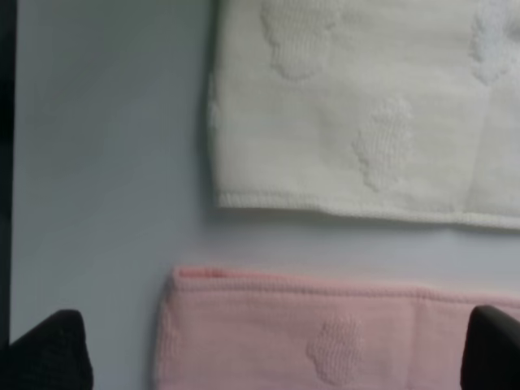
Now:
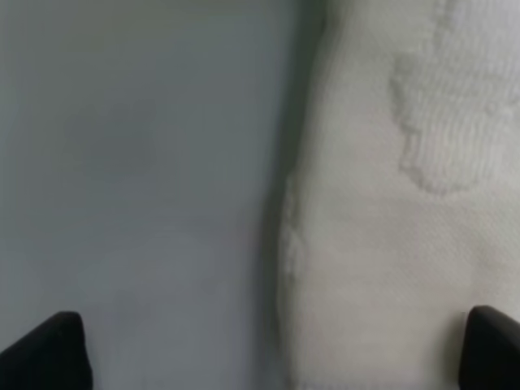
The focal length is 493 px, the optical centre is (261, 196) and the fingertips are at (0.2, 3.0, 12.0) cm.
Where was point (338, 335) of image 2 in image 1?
[242, 161]
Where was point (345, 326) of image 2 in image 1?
[246, 156]
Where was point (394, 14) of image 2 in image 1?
out of view
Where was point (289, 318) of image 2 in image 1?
[214, 153]
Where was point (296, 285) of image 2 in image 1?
[217, 133]
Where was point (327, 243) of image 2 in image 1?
[233, 108]
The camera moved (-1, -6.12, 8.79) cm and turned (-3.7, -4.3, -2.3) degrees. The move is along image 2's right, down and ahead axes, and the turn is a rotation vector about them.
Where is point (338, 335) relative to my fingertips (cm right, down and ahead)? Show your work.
Same point in image 1: (242, 161)
Lens distortion: small
With the camera's turn undone = (242, 161) rotated by (3.7, 4.3, 2.3) degrees = (281, 129)
Parallax in y = 129 - 335 = -206 px
Pixels from centre = 129 - 196 = -67 px
Depth = (focal length * move down - pixels from centre * move ahead) / parallax = (493 * (-6.12) - (-67) * 8.79) / (-206) = (-3017.16 - (-588.93)) / (-206) = -2428.23 / (-206) = 11.8 cm
Right of the camera = (x - centre x) * depth / focal length = (338 - 261) * 11.8 / 493 = 1.8 cm
Down from the camera = (y - centre y) * depth / focal length = (335 - 196) * 11.8 / 493 = 3.3 cm
From the fingertips = (right, down, depth) - fingertips = (1.8, 3.3, 11.8) - (0.2, 3.0, 12.0) = (1.6, 0.3, -0.2) cm
Is that point where the fingertips would close? yes
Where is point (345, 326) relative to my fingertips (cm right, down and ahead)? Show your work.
Same point in image 1: (246, 156)
Lens distortion: small
With the camera's turn undone = (246, 156) rotated by (3.7, 4.3, 2.3) degrees = (285, 124)
Parallax in y = 124 - 326 = -202 px
Pixels from centre = 124 - 196 = -72 px
Depth = (focal length * move down - pixels from centre * move ahead) / parallax = (493 * (-6.12) - (-72) * 8.79) / (-202) = (-3017.16 - (-632.88)) / (-202) = -2384.28 / (-202) = 11.8 cm
Right of the camera = (x - centre x) * depth / focal length = (345 - 261) * 11.8 / 493 = 2.0 cm
Down from the camera = (y - centre y) * depth / focal length = (326 - 196) * 11.8 / 493 = 3.1 cm
From the fingertips = (right, down, depth) - fingertips = (2.0, 3.1, 11.8) - (0.2, 3.0, 12.0) = (1.8, 0.1, -0.2) cm
Is that point where the fingertips would close? yes
